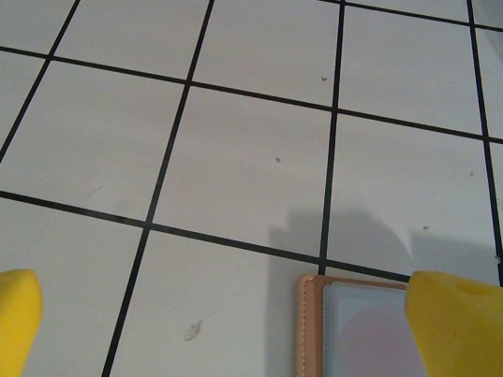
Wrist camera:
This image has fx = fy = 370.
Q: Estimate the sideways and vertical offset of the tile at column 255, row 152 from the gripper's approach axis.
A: 0.021 meters to the right, then 0.030 meters down
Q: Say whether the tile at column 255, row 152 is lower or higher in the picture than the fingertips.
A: higher
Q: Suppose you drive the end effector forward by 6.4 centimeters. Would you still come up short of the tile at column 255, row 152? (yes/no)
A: yes
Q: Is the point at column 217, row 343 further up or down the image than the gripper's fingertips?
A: down
